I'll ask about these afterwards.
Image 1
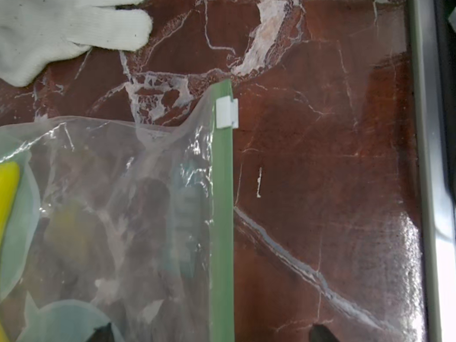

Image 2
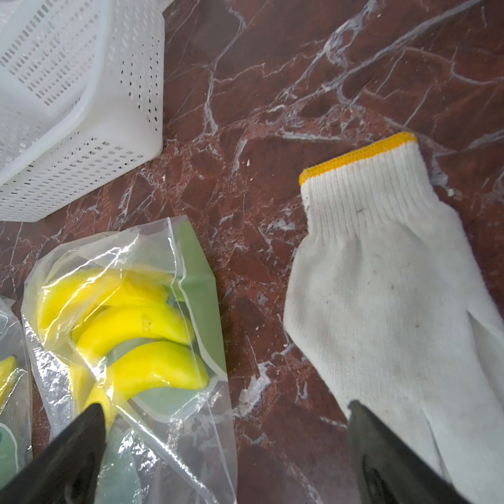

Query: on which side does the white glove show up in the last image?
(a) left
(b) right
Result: (b) right
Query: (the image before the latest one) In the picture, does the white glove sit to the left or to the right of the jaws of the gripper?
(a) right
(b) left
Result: (b) left
